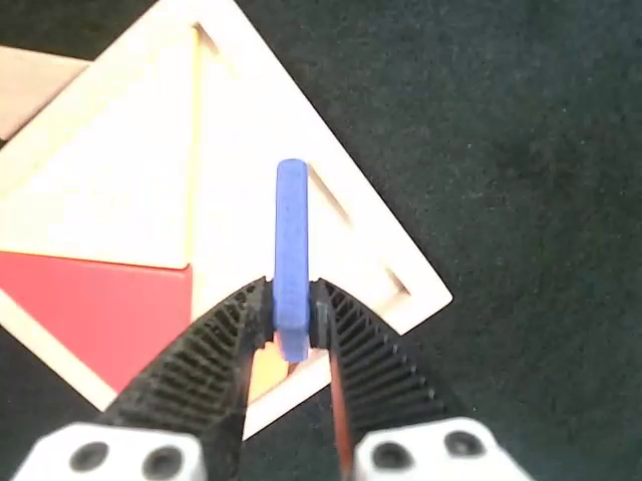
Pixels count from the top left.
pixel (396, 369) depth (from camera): 9.4 cm.
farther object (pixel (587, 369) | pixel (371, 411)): Pixel (587, 369).
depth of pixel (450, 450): 7.6 cm.
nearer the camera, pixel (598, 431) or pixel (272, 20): Pixel (272, 20).
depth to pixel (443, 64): 13.4 cm.
